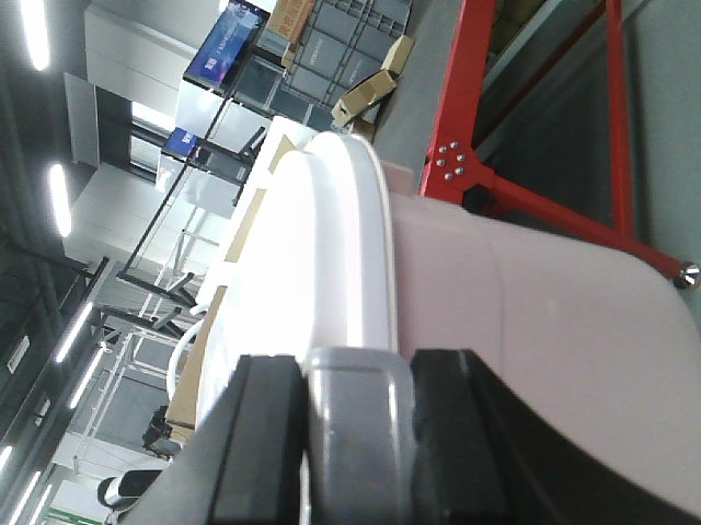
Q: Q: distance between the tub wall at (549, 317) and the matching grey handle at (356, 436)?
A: 15.2 cm.
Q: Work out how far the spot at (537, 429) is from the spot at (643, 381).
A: 18.5 cm.
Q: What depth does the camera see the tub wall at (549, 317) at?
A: 22.8 cm.
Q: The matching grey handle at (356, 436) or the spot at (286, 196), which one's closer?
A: The matching grey handle at (356, 436).
